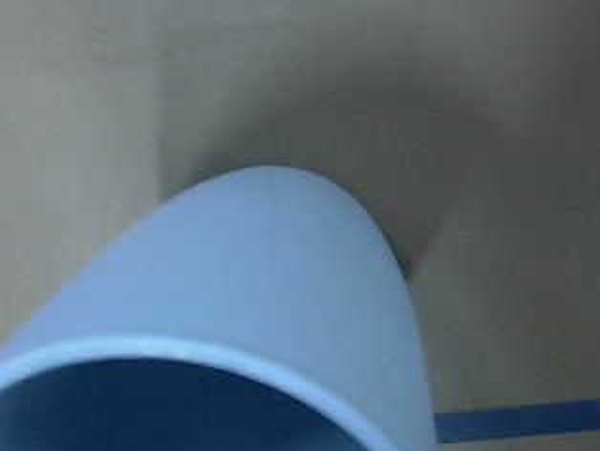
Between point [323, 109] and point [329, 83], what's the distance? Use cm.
0.7 centimeters

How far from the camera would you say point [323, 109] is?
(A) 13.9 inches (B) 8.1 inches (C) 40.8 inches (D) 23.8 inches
B

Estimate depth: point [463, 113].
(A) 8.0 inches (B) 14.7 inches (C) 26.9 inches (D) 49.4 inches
A

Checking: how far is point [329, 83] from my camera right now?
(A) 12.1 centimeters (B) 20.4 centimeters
B

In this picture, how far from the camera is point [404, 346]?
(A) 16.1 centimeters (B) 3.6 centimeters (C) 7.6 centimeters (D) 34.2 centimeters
A

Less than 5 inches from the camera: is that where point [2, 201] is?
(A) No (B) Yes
A

